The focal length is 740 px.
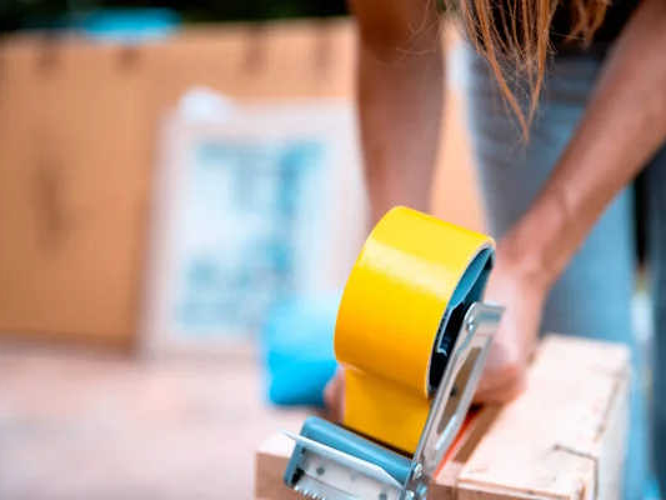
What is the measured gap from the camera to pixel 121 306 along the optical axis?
2.11m

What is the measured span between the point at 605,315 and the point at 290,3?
188 cm

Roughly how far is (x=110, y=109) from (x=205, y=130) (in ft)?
1.12

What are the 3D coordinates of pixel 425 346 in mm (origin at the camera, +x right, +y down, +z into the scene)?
(49, 51, 390)

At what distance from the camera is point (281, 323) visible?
1.19 metres

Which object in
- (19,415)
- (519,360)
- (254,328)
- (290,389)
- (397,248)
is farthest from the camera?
(254,328)

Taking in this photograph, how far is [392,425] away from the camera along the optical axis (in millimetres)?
445

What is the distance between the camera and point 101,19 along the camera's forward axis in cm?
244

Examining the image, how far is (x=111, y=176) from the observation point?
2.17 metres

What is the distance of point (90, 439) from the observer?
1347mm

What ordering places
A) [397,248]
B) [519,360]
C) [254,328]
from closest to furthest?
[397,248] → [519,360] → [254,328]

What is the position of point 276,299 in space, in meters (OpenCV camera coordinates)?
(-0.15, 0.13, 1.98)

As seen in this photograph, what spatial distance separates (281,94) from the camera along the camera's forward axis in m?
2.13

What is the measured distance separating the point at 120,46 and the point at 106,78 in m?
0.10

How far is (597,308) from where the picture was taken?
0.84 metres

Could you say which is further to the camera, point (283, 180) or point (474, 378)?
point (283, 180)

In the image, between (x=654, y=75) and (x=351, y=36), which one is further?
(x=351, y=36)

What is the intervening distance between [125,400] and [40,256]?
778 mm

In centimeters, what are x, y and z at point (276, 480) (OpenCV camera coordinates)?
(-4, 15, 47)

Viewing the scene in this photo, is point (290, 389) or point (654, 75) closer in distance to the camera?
point (654, 75)

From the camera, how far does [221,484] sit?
1.16m

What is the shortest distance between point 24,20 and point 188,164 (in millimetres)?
930

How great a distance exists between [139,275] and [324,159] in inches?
24.6
